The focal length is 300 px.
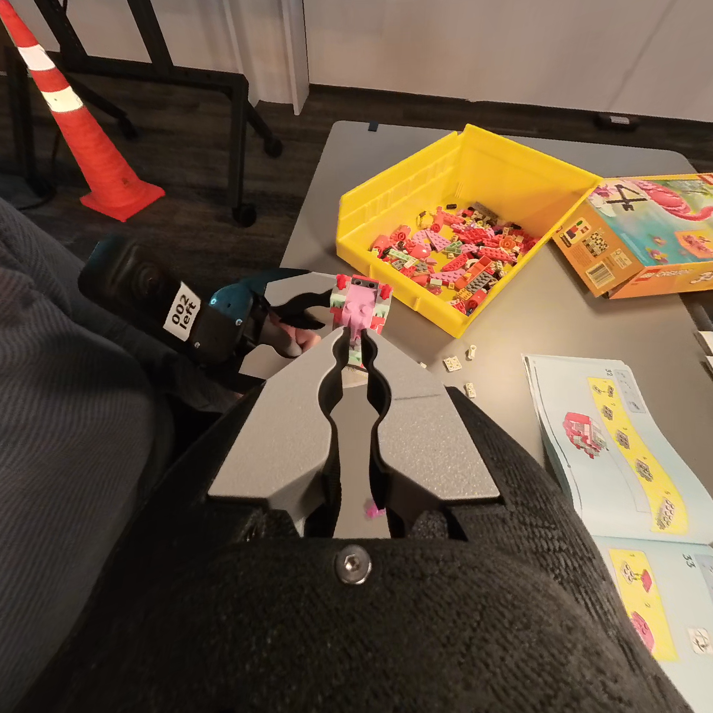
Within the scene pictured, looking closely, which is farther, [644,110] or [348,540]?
[644,110]

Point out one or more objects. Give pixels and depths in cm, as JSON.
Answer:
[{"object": "grey table", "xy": [559, 308], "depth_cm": 41.2}]

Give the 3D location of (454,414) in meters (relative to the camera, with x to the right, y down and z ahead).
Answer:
(0.028, 0.016, 0.085)

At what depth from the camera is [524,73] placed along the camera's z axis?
7.167 feet

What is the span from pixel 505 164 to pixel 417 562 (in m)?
0.57

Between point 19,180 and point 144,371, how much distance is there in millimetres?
2333

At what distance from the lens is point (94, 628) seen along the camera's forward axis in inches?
1.83

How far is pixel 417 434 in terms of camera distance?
79 millimetres

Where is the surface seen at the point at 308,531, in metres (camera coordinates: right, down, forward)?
(-0.044, 0.157, 0.269)

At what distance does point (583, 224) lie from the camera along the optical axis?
0.43 meters

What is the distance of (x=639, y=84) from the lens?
7.091 ft

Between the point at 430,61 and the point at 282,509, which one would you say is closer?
the point at 282,509

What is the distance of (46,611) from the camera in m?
0.20

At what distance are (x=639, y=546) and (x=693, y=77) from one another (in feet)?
11.52

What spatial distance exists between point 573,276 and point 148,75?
74.40 inches

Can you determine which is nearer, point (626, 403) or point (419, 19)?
point (626, 403)

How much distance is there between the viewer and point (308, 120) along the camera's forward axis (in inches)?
85.31

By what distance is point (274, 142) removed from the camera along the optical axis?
1819mm
